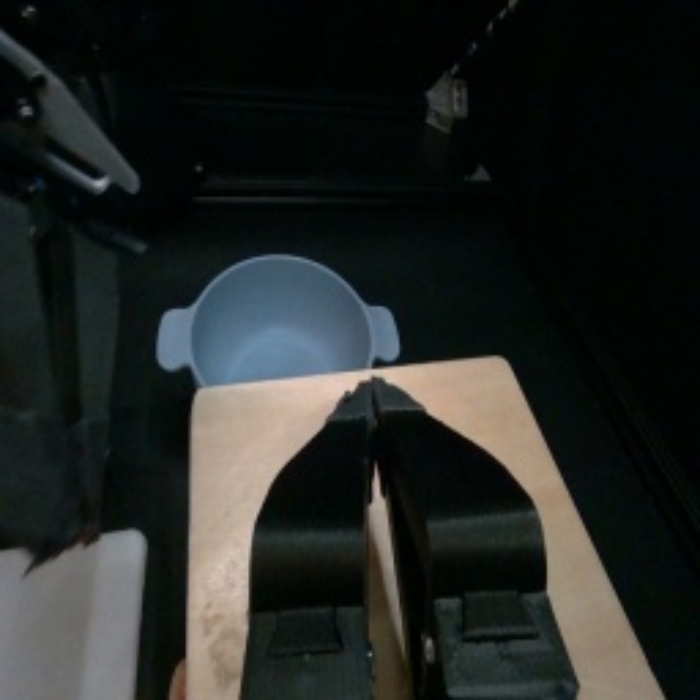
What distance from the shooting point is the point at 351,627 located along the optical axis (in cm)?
7.0

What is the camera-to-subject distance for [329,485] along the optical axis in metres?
0.08

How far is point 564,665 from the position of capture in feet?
0.21

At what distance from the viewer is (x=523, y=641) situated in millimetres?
67

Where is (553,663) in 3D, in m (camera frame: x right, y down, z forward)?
(0.032, 0.036, 0.065)

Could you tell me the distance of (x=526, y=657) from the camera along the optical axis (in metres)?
0.07

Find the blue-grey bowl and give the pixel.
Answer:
[280,315]

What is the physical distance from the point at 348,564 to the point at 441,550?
16 millimetres

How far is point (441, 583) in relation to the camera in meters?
0.07

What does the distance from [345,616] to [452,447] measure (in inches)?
1.46

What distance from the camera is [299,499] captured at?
0.08 m

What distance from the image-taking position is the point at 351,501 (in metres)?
0.08

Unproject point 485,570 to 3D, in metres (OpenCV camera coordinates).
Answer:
(0.023, 0.027, 0.071)
